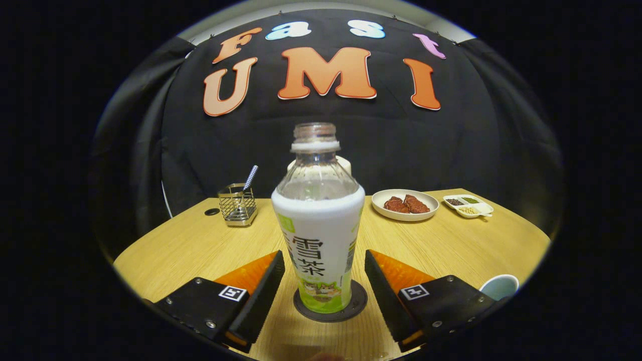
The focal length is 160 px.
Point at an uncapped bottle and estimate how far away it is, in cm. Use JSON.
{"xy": [319, 220], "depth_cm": 8.3}
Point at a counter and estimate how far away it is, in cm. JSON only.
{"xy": [452, 245], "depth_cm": 22.9}
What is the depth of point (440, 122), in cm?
50.4
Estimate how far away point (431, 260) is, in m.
0.21
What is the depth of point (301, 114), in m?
0.49
